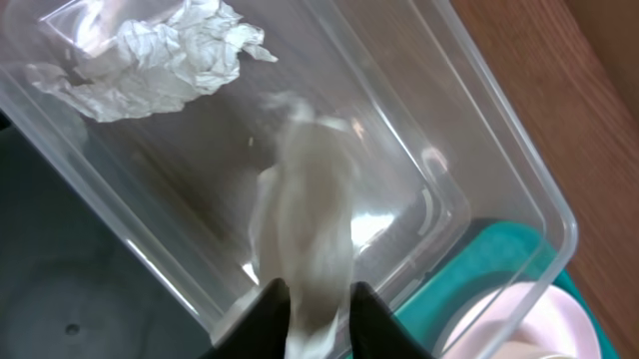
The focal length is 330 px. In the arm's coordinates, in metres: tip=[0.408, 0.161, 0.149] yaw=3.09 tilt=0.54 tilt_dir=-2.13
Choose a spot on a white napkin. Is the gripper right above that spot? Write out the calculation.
White napkin: pixel (170, 63)
Going straight down, the gripper lands at: (260, 227)
Error right in the image ≈ -0.058 m
Error up in the image ≈ 0.102 m
Image right, in the arm's axes = (cos(yaw), sin(yaw)) = (cos(3.09), sin(3.09)) = (-0.999, 0.052)
Image up, in the arm's axes = (-sin(yaw), cos(yaw)) = (-0.052, -0.999)
Move = error right × image right + error up × image up = -0.058 × (-0.999, 0.052) + 0.102 × (-0.052, -0.999) = (0.053, -0.105) m
Target = tip + move = (0.408, 0.161) + (0.053, -0.105) = (0.461, 0.056) m
Length of the move = √(0.053² + (-0.105)²) = 0.118 m
Lined up (within 0.02 m)? 0.118 ≥ 0.02, so no
